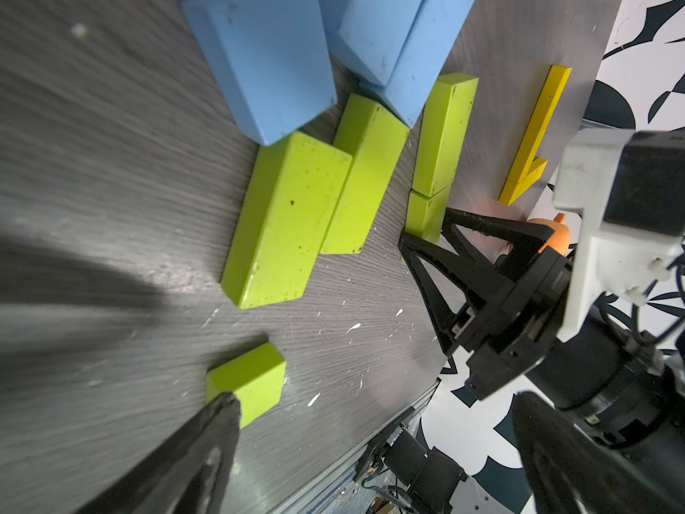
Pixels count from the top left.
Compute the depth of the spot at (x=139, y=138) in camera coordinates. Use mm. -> 75
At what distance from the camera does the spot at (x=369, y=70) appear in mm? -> 96
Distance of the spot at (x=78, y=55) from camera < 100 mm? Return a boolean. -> true
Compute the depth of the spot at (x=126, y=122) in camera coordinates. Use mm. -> 72
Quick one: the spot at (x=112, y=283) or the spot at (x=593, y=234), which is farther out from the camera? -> spot at (x=593, y=234)
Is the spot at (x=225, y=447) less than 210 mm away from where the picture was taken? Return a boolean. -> true
